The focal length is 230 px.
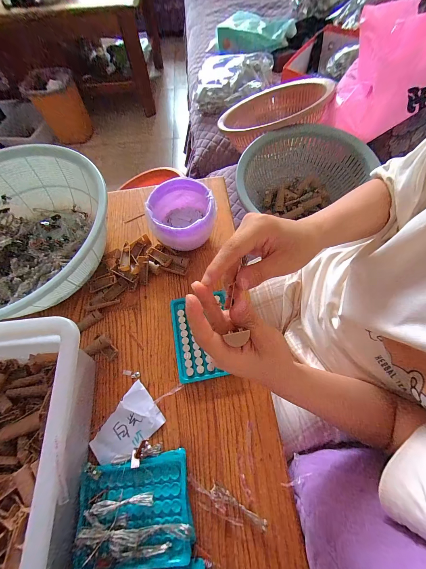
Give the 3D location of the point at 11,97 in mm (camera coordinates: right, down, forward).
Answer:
(-1255, -1162, 1414)

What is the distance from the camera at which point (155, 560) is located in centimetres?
24.4

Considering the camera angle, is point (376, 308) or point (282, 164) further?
point (282, 164)

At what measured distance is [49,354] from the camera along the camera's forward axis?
309 millimetres

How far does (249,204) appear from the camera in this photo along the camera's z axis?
1.466 ft

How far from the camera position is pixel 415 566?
163 mm

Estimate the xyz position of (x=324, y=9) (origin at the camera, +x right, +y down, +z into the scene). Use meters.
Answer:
(0.398, -0.983, 0.811)

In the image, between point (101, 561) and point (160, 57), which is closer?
point (101, 561)

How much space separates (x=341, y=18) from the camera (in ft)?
2.40

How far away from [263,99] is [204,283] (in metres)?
0.74

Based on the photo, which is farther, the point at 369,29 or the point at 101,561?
the point at 369,29

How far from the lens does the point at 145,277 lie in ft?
1.35

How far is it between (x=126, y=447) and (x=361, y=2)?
46.01 inches

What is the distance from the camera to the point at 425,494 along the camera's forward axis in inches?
7.11

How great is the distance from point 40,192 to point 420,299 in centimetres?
63.4

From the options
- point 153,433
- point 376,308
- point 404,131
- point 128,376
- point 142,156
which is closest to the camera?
point 376,308

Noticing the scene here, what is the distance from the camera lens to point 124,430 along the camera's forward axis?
0.32 meters

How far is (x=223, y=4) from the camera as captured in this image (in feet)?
3.39

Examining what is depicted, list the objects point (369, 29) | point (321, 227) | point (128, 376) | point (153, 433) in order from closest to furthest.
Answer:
point (321, 227), point (153, 433), point (128, 376), point (369, 29)

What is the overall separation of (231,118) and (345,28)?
0.47 metres

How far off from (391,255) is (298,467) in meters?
0.30

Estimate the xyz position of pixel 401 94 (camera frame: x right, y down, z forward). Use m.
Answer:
(0.378, -0.380, 0.455)

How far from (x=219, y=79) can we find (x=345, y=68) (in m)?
0.38
